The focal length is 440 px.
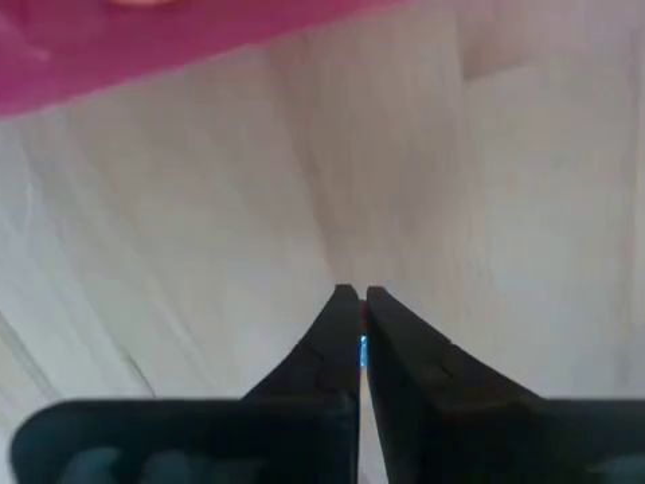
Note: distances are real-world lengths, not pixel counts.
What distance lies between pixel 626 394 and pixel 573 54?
0.421ft

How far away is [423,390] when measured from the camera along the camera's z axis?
6.1 centimetres

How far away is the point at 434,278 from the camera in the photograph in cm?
13.2

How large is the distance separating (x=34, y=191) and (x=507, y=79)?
12.2cm

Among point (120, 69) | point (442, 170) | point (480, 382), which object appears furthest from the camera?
point (442, 170)

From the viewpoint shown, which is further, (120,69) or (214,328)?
(214,328)

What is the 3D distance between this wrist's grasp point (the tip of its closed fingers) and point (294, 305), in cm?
2.5

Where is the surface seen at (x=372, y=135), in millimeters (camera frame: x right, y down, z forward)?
(13, -27, 112)

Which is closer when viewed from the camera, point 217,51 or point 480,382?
point 480,382

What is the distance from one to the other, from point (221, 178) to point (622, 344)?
148 millimetres

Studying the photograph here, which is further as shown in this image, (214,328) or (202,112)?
(214,328)

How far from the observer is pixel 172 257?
0.118 m

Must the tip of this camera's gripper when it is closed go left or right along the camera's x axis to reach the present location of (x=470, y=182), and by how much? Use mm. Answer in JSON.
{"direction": "right", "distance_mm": 33}

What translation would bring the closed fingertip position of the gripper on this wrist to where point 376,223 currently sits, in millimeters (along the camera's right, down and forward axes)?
(7, -24, 12)

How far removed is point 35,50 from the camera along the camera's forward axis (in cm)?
9.4

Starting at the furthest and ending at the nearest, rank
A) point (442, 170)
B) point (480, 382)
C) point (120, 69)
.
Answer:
point (442, 170) > point (120, 69) > point (480, 382)

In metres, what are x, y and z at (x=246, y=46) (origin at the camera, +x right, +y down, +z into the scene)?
(-0.018, -0.045, 0.099)

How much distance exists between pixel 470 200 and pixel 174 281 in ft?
0.283

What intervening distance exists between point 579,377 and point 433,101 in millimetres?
116

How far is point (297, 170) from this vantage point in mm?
113

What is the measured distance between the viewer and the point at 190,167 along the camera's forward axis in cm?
10.9

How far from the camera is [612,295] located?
0.144 meters

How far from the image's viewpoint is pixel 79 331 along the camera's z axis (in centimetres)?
12.3

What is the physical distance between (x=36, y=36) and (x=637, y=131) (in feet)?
0.503

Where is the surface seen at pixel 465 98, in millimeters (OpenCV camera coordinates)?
(36, -36, 111)

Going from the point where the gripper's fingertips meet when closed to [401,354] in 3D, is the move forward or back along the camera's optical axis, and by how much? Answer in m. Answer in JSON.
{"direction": "back", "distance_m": 0.038}

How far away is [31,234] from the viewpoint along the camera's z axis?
11.0 cm
